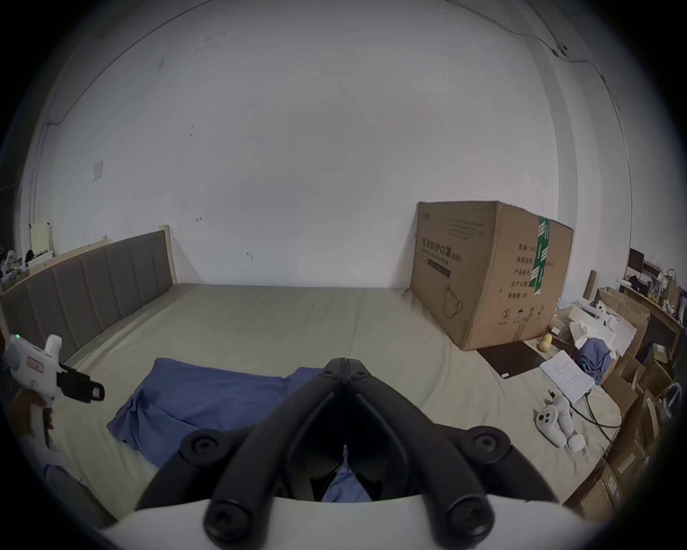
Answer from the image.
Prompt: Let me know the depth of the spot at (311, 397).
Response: 0.073m

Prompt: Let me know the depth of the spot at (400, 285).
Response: 1.173m

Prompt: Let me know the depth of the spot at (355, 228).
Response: 1.051m

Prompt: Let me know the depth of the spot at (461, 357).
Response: 0.552m

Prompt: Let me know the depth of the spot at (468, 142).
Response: 0.895m

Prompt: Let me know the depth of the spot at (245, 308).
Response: 0.813m

